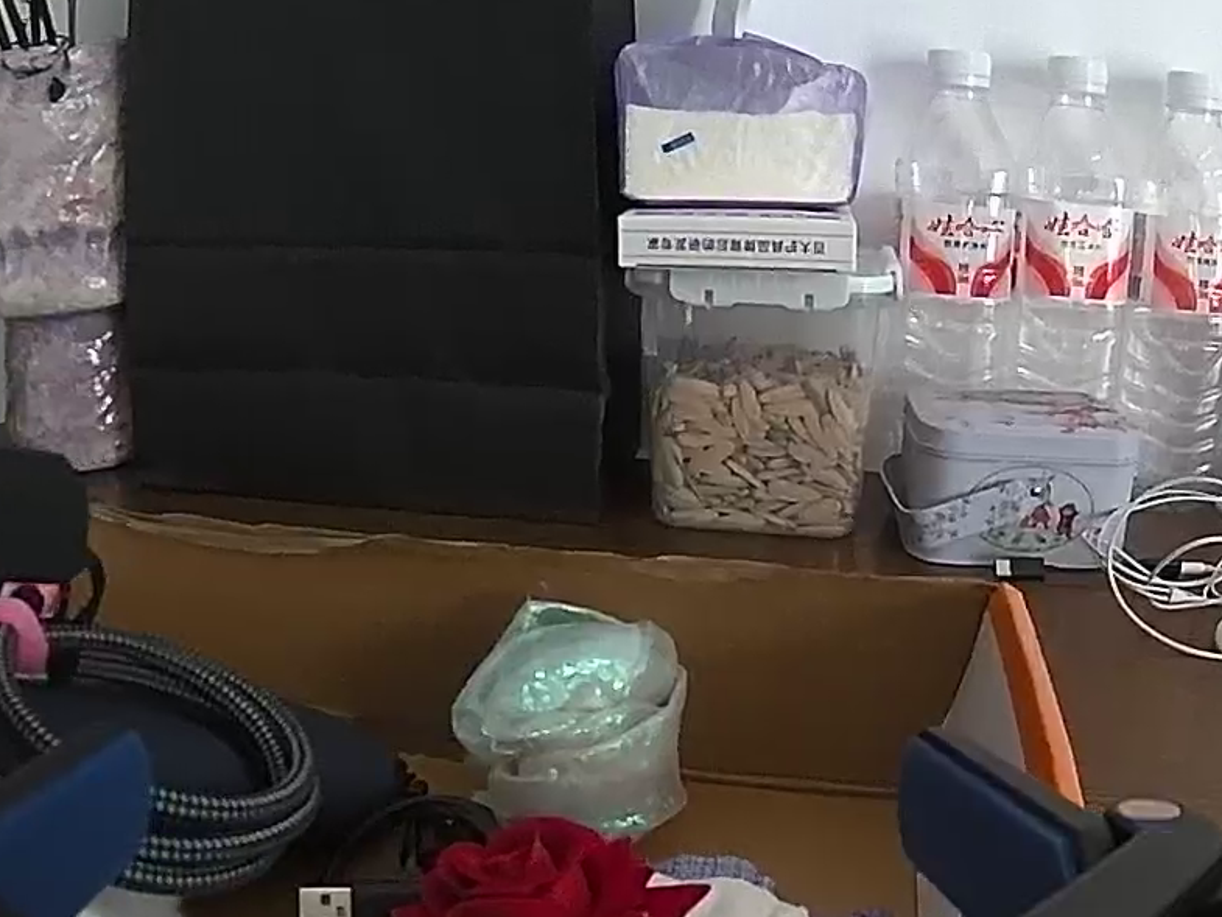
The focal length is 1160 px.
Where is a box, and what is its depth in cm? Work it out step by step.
Pixel: (761, 360)
Edge pixels: (646, 410), (871, 392)
Size in pixels = sqrt((871 - 646)^2 + (410 - 392)^2) = 226 px
True size ≈ 10.2 cm
Depth = focal length * true size / size in pixels = 1160 * 10.2 / 226 = 52.4 cm
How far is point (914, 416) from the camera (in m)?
0.50
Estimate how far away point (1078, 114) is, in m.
0.52
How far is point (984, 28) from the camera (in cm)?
54.0
